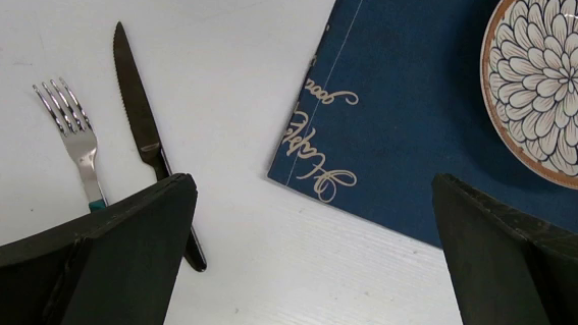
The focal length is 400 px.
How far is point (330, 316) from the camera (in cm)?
33.9
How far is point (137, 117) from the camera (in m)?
0.33
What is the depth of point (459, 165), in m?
0.36
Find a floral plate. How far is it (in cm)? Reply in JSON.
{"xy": [566, 50], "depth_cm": 37.0}
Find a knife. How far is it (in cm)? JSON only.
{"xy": [134, 96], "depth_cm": 32.5}
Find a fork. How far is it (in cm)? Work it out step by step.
Location: (76, 132)
Opposite edges: (50, 80), (101, 189)
Size in the image = sqrt((101 - 50)^2 + (189 - 80)^2) = 120 px
Physical size ≈ 9.7 cm
Distance from the camera = focal length * physical size / size in the image = 400 * 9.7 / 120 = 32.3 cm
